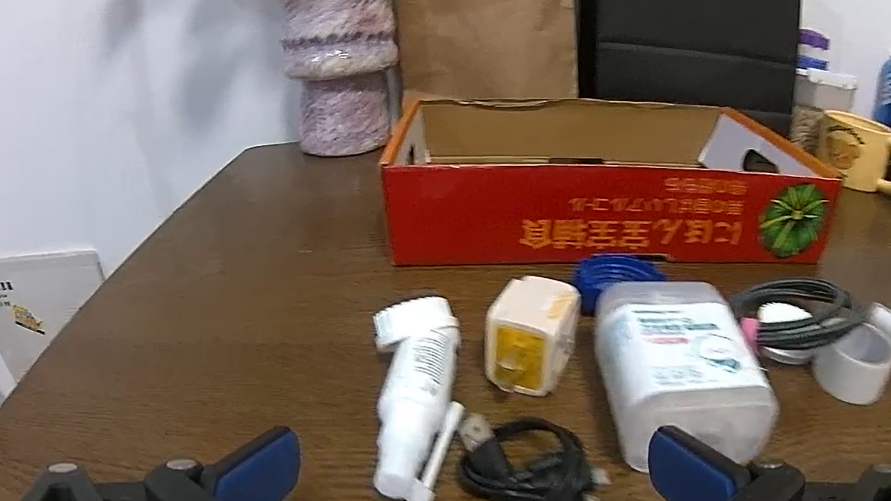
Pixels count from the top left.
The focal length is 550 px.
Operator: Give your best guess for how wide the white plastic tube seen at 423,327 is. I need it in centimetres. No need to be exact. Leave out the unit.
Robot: 3
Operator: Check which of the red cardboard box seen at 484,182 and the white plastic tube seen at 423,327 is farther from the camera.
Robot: red cardboard box
